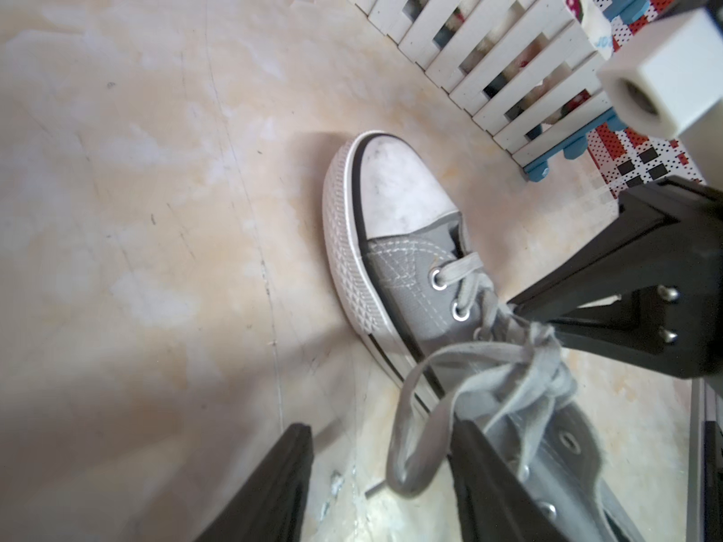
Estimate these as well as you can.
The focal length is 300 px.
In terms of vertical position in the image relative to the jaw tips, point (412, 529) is further down.
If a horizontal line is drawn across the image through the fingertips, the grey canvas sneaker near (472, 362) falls above it.
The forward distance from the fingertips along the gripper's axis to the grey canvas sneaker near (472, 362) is 2.5 centimeters.
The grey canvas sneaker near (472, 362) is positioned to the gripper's right.
